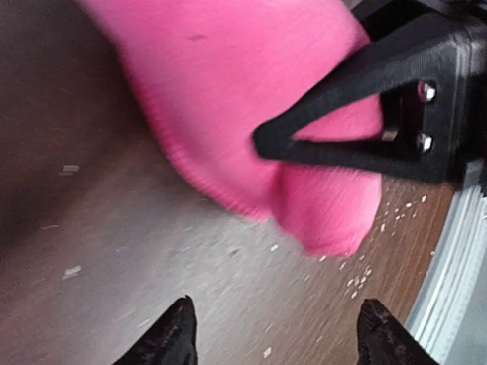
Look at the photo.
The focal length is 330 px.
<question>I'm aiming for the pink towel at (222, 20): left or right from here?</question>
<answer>Left</answer>
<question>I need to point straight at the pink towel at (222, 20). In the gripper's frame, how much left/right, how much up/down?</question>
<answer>Left 1.8 cm and up 8.1 cm</answer>
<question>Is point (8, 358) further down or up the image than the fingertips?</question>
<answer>Down</answer>
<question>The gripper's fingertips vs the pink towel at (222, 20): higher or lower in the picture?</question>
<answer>Lower</answer>
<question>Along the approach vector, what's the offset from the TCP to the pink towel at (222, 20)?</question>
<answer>About 4.3 cm</answer>
